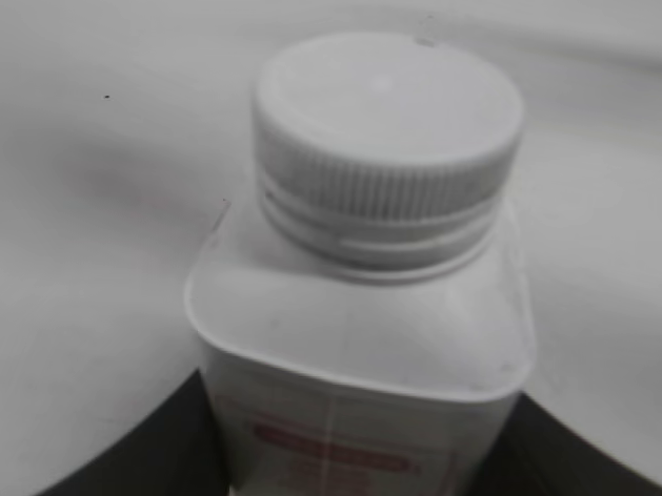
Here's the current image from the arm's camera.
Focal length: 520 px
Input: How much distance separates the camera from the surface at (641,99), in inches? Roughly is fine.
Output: ~12 in
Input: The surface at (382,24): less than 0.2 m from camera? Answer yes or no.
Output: no
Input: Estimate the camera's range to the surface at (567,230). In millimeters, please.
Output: ~229 mm
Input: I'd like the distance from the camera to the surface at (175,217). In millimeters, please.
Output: ~211 mm
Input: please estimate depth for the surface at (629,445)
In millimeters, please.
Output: ~164 mm
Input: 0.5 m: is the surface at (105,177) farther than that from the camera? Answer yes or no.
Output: no
